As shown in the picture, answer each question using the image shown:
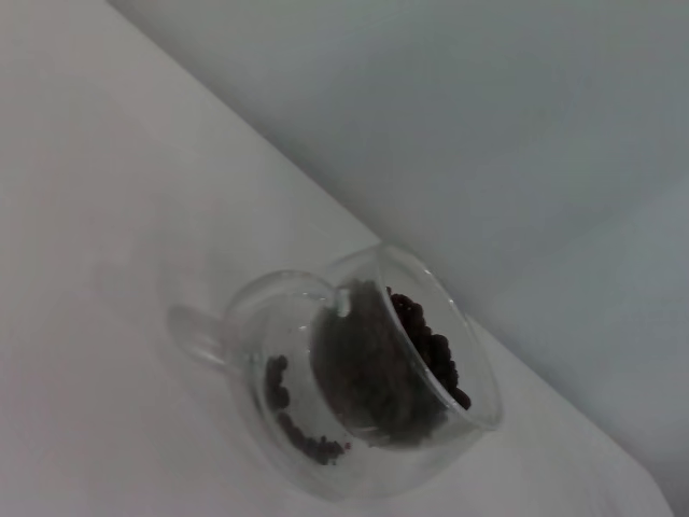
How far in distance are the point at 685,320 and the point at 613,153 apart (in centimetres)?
24.8

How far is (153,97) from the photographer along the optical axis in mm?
360

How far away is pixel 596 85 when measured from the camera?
466 mm

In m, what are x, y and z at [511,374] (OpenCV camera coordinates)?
(0.167, 0.108, 0.629)

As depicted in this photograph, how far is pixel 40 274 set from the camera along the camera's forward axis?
22.3cm

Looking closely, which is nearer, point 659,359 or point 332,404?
point 332,404

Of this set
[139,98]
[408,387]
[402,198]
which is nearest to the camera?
[408,387]

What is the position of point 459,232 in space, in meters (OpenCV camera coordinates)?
(0.102, -0.025, 0.552)

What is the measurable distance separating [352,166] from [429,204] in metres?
0.074

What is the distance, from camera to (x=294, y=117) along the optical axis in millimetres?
462

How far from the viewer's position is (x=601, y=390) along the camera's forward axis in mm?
739

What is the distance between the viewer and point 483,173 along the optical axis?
1.676 feet

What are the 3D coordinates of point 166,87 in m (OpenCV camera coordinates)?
(-0.098, -0.100, 0.380)

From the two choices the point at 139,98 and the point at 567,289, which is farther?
the point at 567,289

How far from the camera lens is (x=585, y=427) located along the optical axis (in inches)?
29.15

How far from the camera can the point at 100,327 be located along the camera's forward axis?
9.10 inches

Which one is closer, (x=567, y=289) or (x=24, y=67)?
(x=24, y=67)

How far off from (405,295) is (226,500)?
0.403 feet

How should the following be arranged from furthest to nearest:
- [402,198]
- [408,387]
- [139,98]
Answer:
[402,198], [139,98], [408,387]

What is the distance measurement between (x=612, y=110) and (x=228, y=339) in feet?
1.133

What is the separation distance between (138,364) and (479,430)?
0.129 meters

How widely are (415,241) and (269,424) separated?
31.0cm

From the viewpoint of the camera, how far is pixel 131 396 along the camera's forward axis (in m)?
0.225
